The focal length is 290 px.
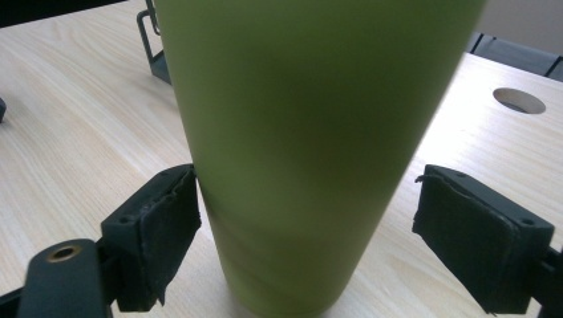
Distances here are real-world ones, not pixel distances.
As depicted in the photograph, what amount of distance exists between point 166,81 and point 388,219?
0.820ft

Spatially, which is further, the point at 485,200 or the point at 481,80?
the point at 481,80

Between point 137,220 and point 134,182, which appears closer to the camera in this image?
point 137,220

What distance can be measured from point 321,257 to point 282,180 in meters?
0.051

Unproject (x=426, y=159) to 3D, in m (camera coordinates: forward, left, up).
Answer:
(0.237, -0.120, -0.001)

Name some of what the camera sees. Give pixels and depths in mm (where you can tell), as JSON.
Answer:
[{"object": "table", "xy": [519, 101], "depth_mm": 324}, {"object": "bottle", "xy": [312, 145]}]

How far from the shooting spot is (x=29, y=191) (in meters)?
0.199

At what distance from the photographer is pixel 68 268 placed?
0.055 metres

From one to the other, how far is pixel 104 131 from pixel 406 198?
0.249 meters

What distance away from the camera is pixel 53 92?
282 mm

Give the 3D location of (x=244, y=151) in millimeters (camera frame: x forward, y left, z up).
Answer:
(56, 7, 1)

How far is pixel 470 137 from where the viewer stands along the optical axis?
26.0 cm

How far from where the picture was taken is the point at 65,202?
193 millimetres

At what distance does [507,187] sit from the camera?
0.219m

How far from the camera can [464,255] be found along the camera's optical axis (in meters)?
0.076

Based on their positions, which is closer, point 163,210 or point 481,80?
point 163,210

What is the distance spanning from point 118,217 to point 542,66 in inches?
100.20

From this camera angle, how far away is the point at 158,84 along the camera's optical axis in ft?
0.981
